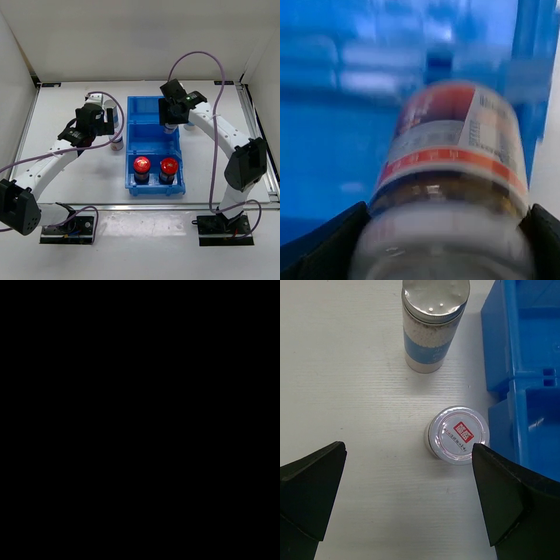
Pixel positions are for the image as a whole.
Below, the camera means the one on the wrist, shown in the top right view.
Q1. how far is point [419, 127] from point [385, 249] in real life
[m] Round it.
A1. 0.05m

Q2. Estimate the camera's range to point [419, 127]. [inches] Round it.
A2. 6in

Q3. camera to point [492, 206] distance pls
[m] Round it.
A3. 0.11m

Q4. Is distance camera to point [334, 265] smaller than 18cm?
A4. yes

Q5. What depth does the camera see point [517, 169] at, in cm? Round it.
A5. 13cm

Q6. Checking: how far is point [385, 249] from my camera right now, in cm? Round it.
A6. 10cm

